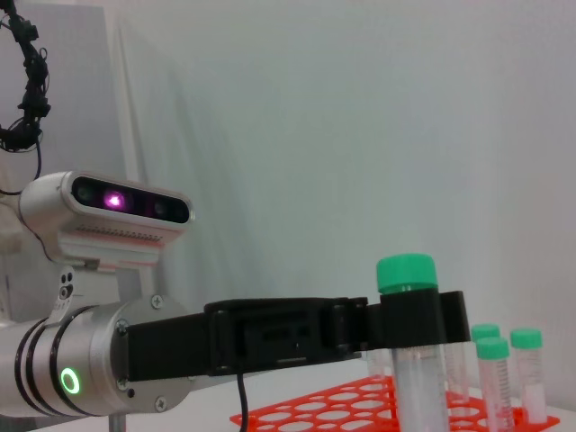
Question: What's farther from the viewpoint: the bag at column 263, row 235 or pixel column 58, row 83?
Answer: not found

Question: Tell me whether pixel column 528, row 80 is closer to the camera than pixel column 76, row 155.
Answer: yep

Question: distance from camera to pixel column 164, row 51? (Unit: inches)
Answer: 50.5

